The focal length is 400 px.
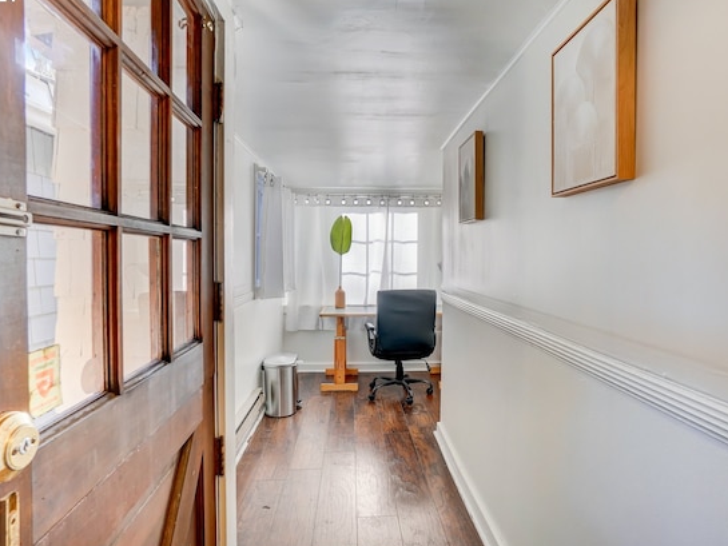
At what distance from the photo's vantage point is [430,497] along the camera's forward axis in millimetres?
2208

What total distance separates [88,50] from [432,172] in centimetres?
325

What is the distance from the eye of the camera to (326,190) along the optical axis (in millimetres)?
4494

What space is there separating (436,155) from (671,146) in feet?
7.76

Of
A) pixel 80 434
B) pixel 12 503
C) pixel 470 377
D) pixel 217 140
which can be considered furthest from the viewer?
pixel 470 377

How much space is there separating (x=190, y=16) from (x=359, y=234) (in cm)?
353

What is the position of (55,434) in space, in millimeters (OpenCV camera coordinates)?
(-425, 223, 573)

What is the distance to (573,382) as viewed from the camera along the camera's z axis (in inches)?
43.5

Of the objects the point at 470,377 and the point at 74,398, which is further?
the point at 470,377

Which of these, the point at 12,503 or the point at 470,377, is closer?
the point at 12,503

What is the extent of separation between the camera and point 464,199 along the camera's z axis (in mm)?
2133

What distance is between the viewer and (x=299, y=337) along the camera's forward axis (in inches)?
183

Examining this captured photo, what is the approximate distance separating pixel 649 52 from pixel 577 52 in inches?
9.5

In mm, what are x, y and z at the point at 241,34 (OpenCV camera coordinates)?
(-411, -806, 1351)

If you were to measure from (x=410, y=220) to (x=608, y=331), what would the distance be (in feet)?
12.2

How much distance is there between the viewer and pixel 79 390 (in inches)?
26.2

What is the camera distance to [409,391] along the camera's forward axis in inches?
148

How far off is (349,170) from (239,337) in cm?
170

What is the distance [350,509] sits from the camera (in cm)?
213

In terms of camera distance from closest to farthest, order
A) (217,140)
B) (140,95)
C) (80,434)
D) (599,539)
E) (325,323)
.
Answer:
(80,434)
(140,95)
(599,539)
(217,140)
(325,323)

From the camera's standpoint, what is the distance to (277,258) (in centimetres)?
370

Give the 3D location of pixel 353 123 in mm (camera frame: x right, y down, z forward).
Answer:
(-57, -855, 2265)

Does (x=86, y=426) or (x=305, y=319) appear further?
(x=305, y=319)
